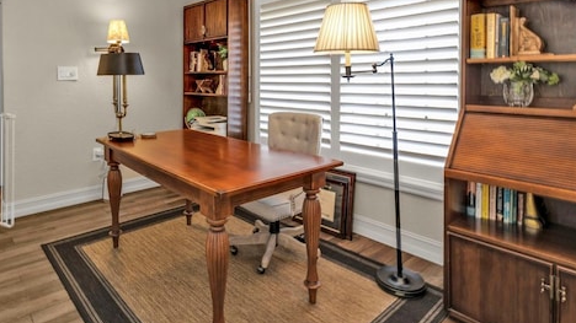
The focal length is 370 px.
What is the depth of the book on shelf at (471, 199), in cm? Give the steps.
Edges: (472, 181), (470, 216)
Actual size: about 19.7 cm
Apparent size = sqrt((472 - 470)^2 + (216 - 181)^2) = 35 px
Depth = focal length * actual size / apparent size = 370 * 19.7 / 35 = 208.3 cm
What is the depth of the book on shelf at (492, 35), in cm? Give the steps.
Edges: (493, 12), (492, 58)
Actual size: about 25.4 cm
Apparent size = sqrt((493 - 492)^2 + (58 - 12)^2) = 46 px
Depth = focal length * actual size / apparent size = 370 * 25.4 / 46 = 204.3 cm
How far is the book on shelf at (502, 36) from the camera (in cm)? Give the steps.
Edges: (502, 15), (502, 57)
Actual size: about 22.7 cm
Apparent size = 57 - 15 = 42 px
Depth = focal length * actual size / apparent size = 370 * 22.7 / 42 = 200.0 cm
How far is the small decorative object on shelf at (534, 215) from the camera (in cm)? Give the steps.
Edges: (532, 193), (532, 233)
Actual size: about 20.8 cm
Apparent size = 233 - 193 = 40 px
Depth = focal length * actual size / apparent size = 370 * 20.8 / 40 = 192.4 cm
